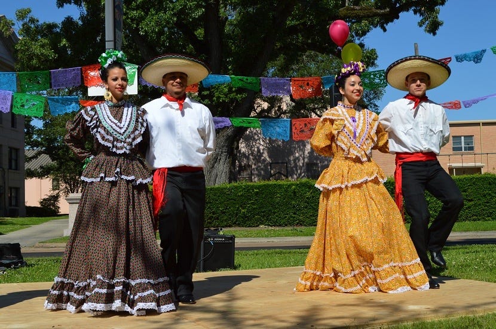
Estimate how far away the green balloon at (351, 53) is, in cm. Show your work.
Edges: (348, 43), (348, 63)
Actual size ≈ 21.3 cm
Apparent size = 63 − 43 = 20 px
Focal length ≈ 590 px
Depth = focal length × actual size / apparent size = 590 × 21.3 / 20 = 628.4 cm
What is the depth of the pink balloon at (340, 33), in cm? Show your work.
Edges: (339, 19), (339, 47)
Actual size ≈ 31.0 cm
Apparent size = 47 − 19 = 28 px
Depth = focal length × actual size / apparent size = 590 × 31.0 / 28 = 653.2 cm
